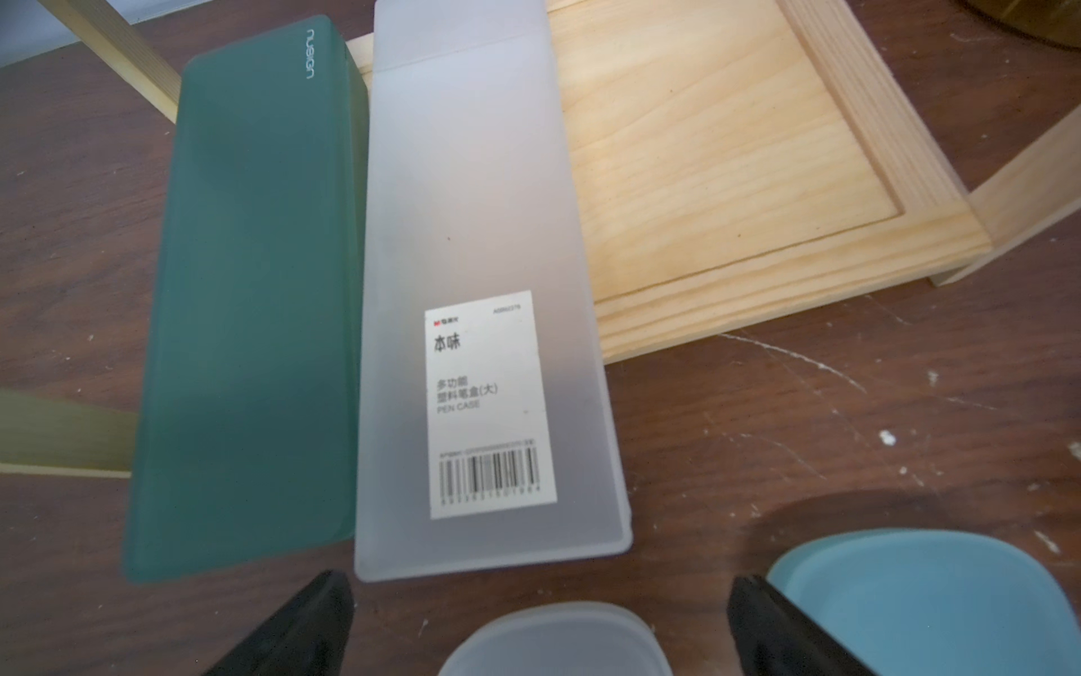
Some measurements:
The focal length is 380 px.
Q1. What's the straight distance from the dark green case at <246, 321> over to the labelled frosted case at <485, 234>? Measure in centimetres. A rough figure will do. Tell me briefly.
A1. The dark green case at <246, 321> and the labelled frosted case at <485, 234> are 8cm apart.

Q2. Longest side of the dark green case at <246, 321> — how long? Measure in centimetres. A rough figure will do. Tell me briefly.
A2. The span of the dark green case at <246, 321> along its longest direction is 20cm.

